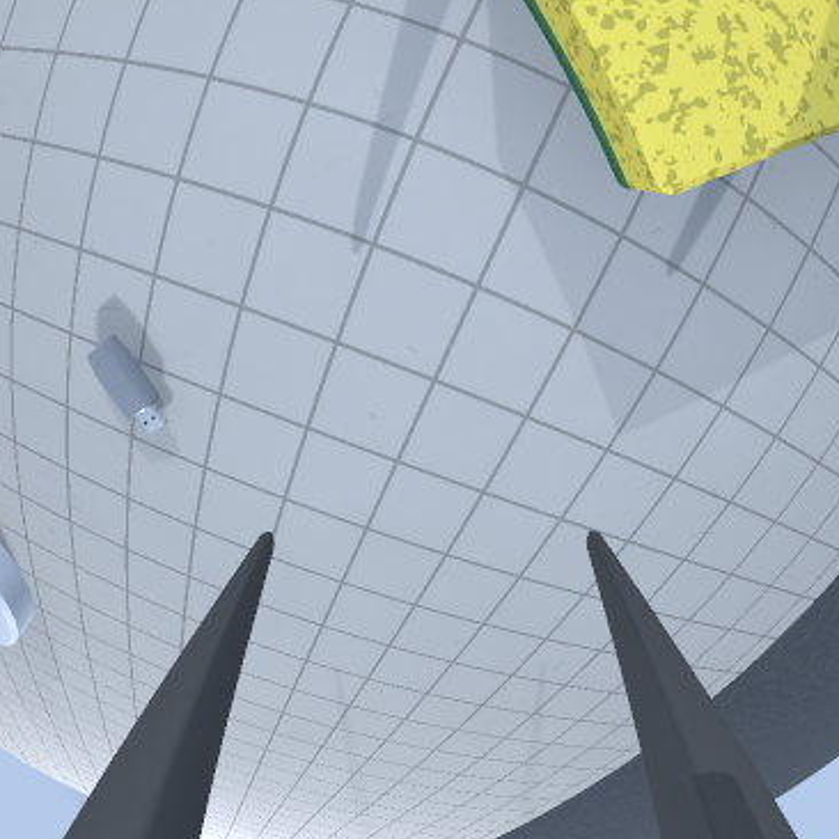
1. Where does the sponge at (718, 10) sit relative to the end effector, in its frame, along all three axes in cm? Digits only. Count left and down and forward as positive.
[-5.4, -11.3, +0.7]
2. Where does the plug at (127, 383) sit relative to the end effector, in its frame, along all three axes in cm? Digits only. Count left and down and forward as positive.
[+8.3, -2.5, +2.8]
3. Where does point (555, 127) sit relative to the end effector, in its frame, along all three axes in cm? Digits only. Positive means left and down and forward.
[-2.8, -8.6, +3.4]
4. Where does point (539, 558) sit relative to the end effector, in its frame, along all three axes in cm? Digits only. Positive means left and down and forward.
[-3.5, +3.7, +3.3]
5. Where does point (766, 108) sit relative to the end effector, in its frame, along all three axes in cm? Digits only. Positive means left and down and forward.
[-6.5, -9.5, +0.6]
